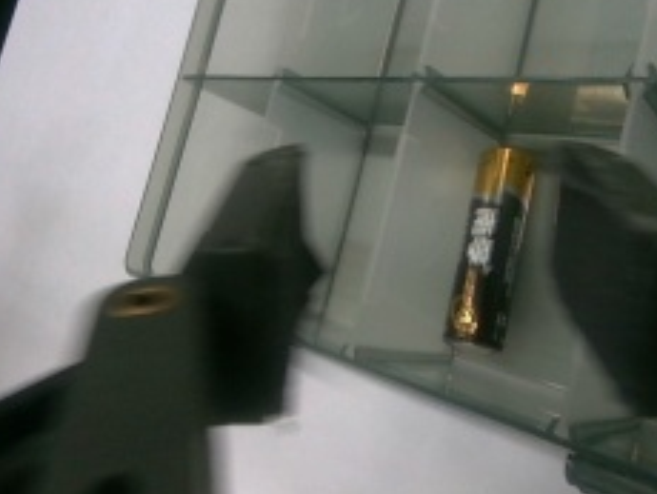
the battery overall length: 0.05 m
